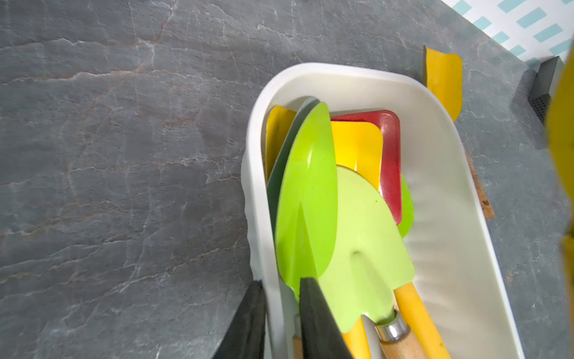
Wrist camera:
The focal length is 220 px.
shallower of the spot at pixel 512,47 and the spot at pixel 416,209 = The spot at pixel 416,209.
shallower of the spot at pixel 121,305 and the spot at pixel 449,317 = The spot at pixel 121,305.
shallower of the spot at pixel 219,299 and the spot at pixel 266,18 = The spot at pixel 219,299.
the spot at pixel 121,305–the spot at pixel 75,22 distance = 165 mm.
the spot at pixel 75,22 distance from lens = 131 mm.
